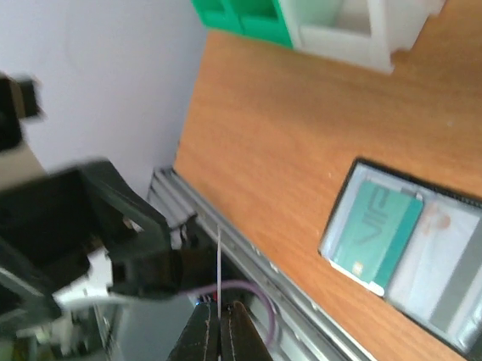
Moving sideways, through which edge could the card holder seen at [407, 236] leave the frame only after the longer trip: left or right?
left
Would the teal credit card seen at [383, 216] mostly fit inside a crop of the image's right half?
yes
